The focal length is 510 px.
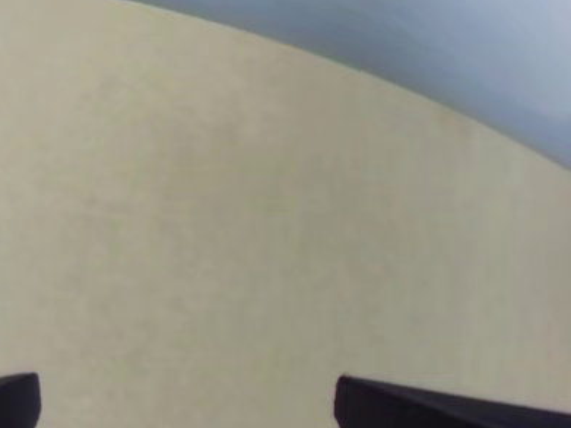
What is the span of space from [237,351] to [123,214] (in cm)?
10.9

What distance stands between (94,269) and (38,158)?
2.90 inches

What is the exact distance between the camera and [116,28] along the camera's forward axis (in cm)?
30.4

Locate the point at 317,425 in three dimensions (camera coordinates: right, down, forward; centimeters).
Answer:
(2.6, 14.0, 31.8)

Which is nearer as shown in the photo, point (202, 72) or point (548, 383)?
point (202, 72)

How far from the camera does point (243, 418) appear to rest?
295 millimetres

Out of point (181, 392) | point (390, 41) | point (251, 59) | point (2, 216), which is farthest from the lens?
point (390, 41)

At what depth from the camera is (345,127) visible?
372 mm

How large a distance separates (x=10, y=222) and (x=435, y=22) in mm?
454

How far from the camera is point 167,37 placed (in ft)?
1.05

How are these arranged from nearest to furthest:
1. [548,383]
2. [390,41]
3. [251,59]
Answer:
[251,59] → [548,383] → [390,41]

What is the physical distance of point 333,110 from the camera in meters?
0.37

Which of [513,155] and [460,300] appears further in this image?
[513,155]

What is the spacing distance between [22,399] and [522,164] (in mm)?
499

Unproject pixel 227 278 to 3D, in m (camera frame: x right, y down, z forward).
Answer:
(-0.036, 0.039, 0.307)

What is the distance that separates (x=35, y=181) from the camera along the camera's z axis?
26.3 cm

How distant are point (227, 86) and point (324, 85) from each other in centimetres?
8.0

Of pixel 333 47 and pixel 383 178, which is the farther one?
pixel 333 47

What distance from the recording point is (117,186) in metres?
0.29

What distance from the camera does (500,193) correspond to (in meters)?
0.45

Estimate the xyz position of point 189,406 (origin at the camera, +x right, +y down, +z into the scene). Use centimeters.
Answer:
(-5.5, 11.5, 28.0)

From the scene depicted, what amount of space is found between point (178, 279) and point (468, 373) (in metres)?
0.26

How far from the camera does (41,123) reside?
271 mm
